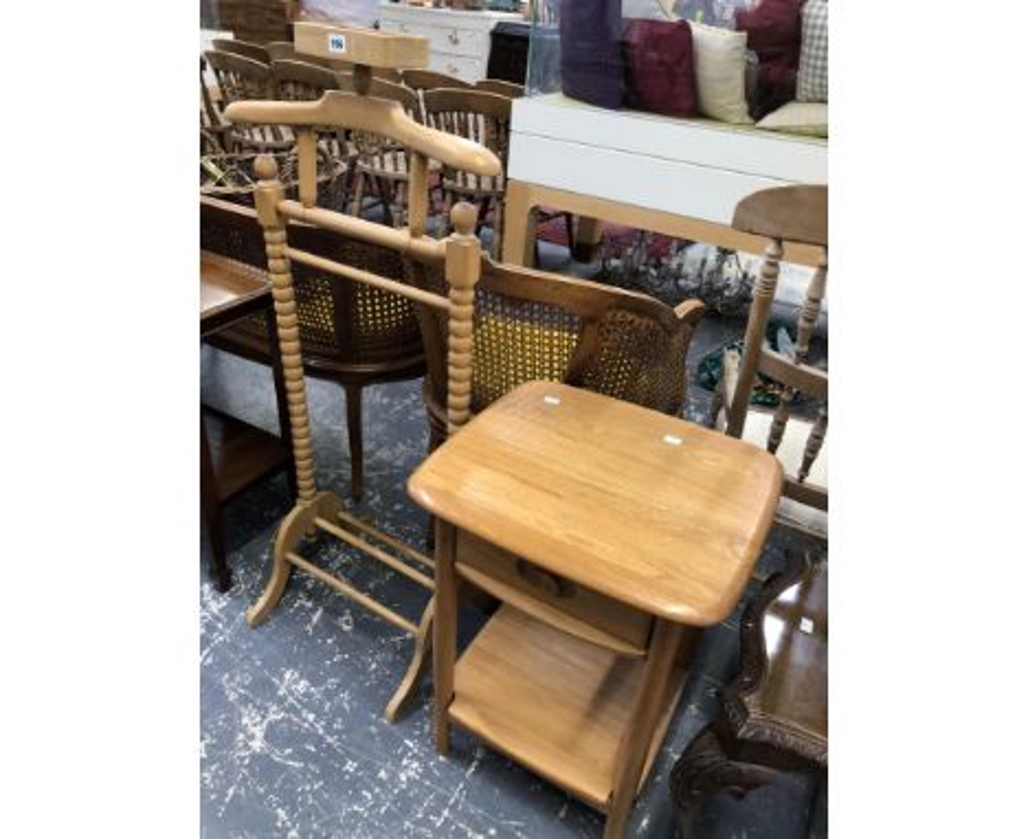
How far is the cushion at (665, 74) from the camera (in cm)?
240.8
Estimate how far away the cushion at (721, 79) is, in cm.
234.8
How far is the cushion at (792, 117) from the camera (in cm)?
225.4
